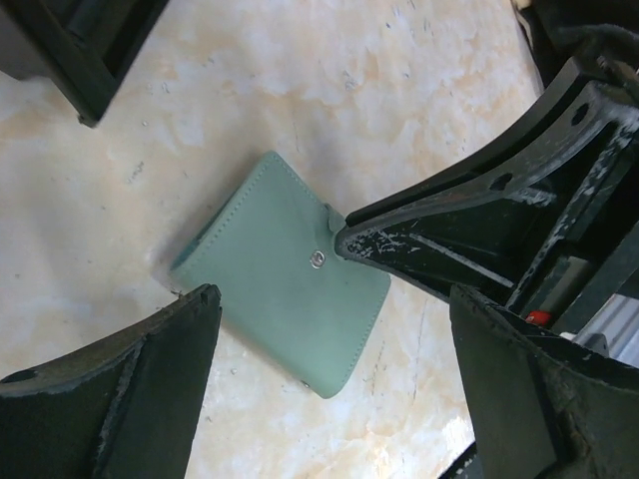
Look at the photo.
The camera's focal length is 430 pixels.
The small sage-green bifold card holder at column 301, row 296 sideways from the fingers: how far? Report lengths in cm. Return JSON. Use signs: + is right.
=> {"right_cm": -1.6}
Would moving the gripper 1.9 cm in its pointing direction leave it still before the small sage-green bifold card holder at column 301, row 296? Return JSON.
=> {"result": true}
